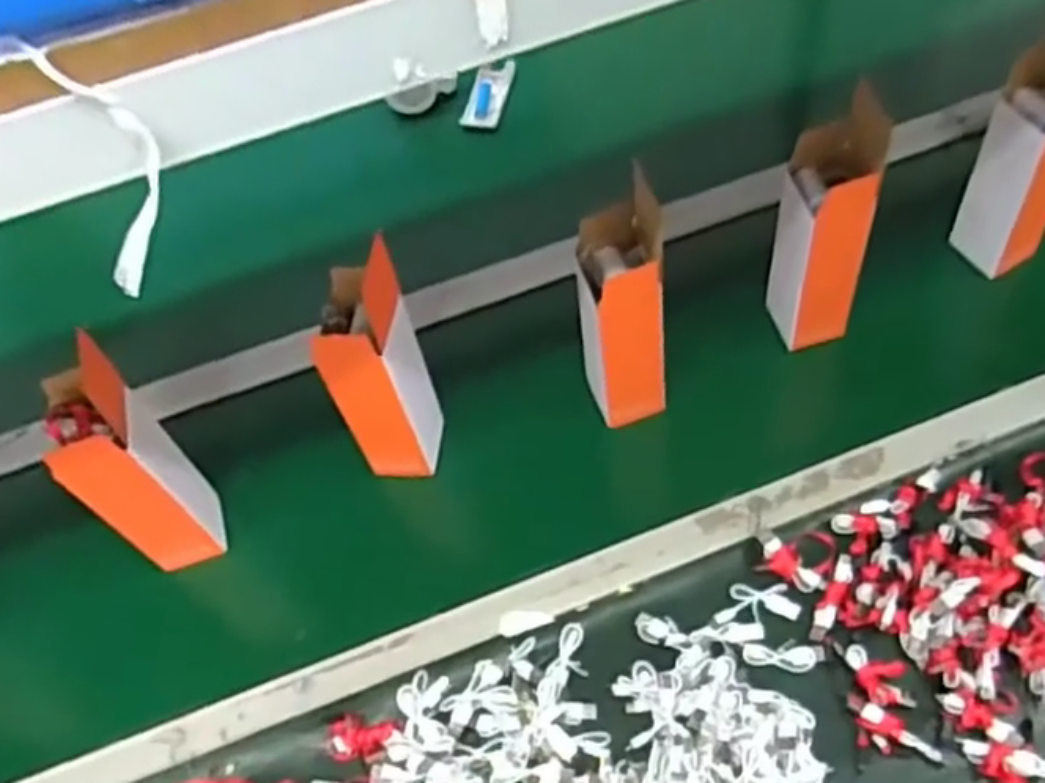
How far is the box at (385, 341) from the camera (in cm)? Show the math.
Edges: (338, 267), (408, 477)
Actual size ≈ 18.2 cm
Size in the image = sqrt((408 - 338)^2 + (477 - 267)^2) = 221 px
Focal length ≈ 960 px
Depth = focal length * actual size / size in the image = 960 * 18.2 / 221 = 79.1 cm
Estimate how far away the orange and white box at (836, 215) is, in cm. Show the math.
Edges: (859, 79), (805, 349)
Actual size ≈ 23.8 cm
Size in the image = sqrt((859 - 805)^2 + (349 - 79)^2) = 275 px
Depth = focal length * actual size / size in the image = 960 * 23.8 / 275 = 83.1 cm
